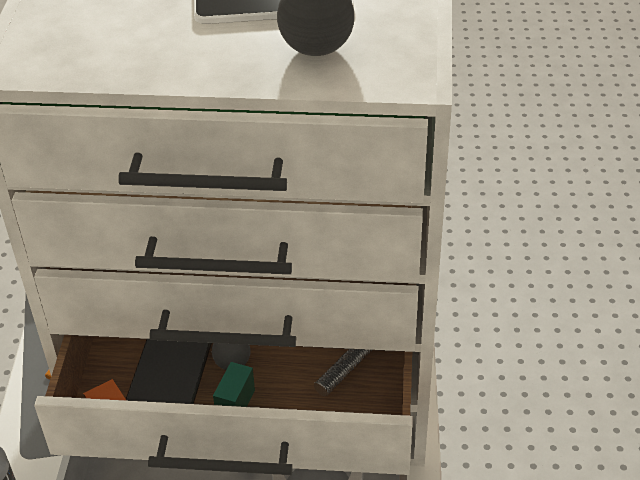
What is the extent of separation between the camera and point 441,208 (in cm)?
101.9

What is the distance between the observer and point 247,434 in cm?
113.6

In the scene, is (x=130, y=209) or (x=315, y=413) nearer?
(x=130, y=209)

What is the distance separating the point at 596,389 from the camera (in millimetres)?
2329

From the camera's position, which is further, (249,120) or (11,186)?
(11,186)

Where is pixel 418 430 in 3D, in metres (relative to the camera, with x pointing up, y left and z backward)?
(-0.212, -0.109, -1.260)

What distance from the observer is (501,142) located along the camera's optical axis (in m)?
2.888

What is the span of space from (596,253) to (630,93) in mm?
621

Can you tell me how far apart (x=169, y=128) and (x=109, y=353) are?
16.01 inches

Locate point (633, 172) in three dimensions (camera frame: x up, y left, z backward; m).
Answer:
(0.166, -0.773, -2.796)

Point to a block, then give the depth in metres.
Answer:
[235,386], 1.198 metres

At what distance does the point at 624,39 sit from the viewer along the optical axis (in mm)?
3191

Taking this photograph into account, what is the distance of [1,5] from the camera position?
338.5cm

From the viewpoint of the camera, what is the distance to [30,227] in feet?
3.488

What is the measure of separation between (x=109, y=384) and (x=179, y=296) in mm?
162

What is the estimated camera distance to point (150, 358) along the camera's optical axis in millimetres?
1268

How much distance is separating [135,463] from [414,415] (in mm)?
330

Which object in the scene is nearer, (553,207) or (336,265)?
(336,265)
